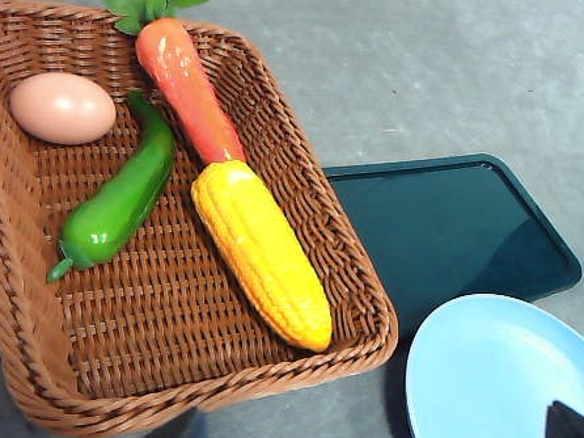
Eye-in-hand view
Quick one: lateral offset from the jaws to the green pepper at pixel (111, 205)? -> 15.2cm to the left or so.
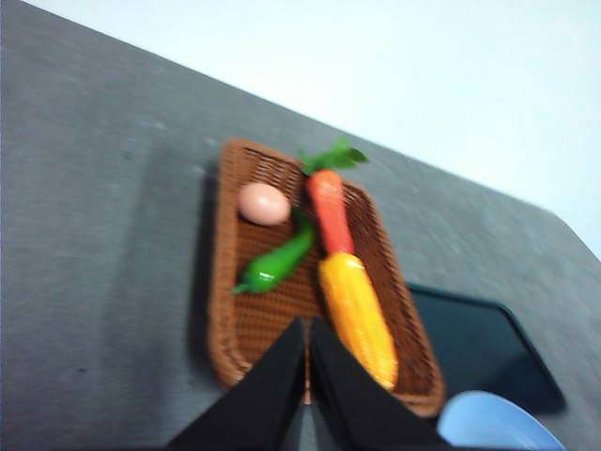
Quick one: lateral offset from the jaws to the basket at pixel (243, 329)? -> 5.4cm to the left or so.
